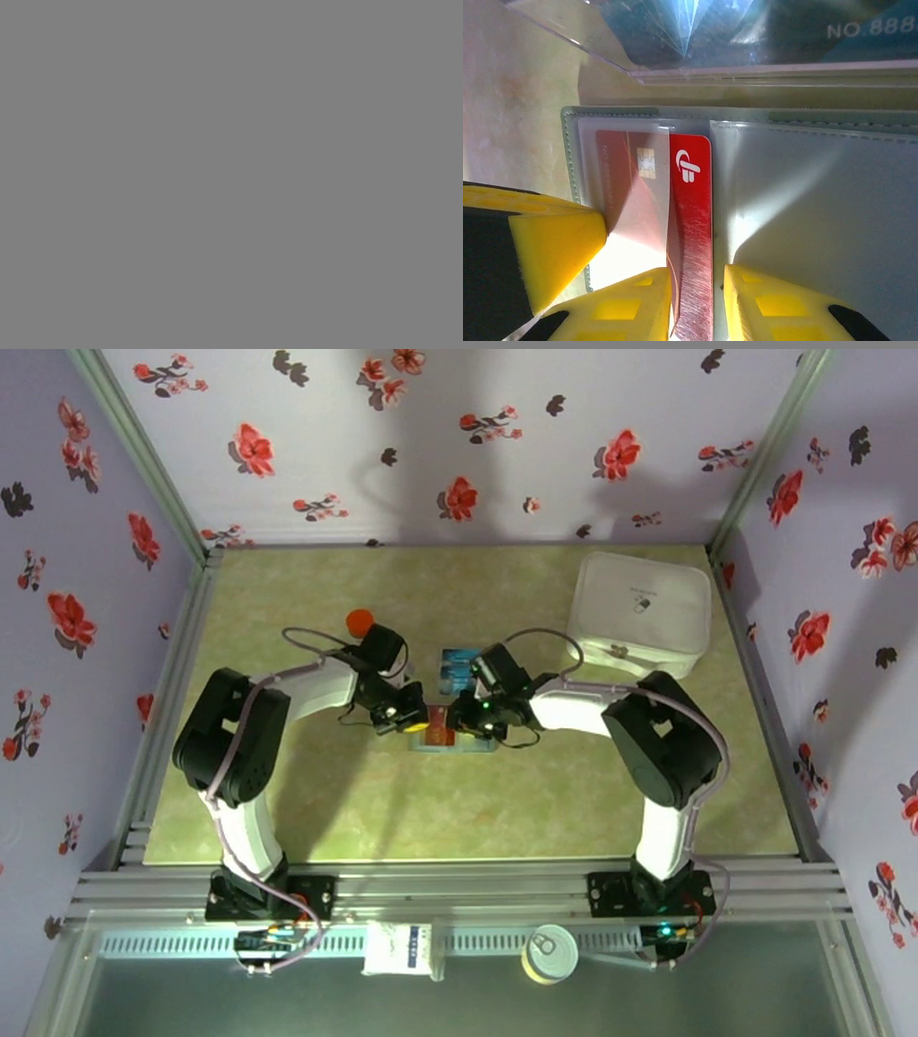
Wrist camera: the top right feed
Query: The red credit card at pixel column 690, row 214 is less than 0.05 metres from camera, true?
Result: no
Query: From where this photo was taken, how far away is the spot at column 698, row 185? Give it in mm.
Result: 88 millimetres
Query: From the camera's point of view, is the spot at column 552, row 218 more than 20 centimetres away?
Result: no
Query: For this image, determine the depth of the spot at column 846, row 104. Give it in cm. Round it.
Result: 7 centimetres
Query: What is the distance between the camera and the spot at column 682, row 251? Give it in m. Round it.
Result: 0.10 metres
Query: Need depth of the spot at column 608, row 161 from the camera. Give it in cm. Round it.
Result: 11 centimetres
